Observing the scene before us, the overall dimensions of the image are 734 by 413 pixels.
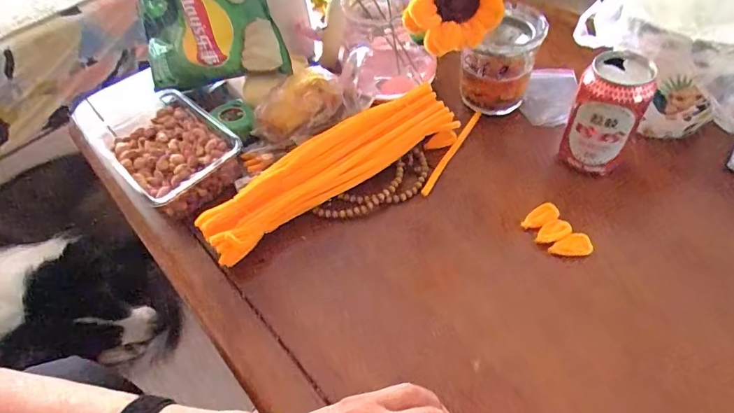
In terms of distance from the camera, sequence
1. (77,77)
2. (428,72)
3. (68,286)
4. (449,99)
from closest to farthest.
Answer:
(428,72), (449,99), (68,286), (77,77)

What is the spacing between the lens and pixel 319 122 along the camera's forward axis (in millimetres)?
524

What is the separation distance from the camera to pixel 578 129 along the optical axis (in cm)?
45.5

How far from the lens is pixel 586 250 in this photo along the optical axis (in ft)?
1.379

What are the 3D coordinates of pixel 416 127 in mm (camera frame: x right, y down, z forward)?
(56, -90, 508)

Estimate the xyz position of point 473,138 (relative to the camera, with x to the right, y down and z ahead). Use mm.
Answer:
(127, -81, 537)

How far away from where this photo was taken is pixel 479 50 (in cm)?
49.0

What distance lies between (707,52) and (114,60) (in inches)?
44.04

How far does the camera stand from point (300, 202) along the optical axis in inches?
17.92

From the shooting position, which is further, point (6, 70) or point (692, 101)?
point (6, 70)

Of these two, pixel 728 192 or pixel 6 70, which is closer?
pixel 728 192

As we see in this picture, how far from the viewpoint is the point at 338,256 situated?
455 millimetres

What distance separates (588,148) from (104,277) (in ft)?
2.790

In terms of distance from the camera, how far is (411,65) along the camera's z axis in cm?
56.0

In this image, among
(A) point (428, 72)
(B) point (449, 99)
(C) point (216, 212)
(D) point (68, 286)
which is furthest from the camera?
(D) point (68, 286)

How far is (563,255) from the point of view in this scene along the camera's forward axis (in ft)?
1.400

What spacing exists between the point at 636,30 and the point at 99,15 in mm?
956

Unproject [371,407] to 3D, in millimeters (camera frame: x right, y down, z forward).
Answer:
(3, 129, 290)

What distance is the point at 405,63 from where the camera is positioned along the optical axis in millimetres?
561

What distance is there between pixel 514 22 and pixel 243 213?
376 millimetres

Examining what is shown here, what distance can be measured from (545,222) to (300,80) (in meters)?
0.305

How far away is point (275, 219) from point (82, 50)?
2.924 ft

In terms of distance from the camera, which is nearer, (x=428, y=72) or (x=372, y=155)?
(x=372, y=155)
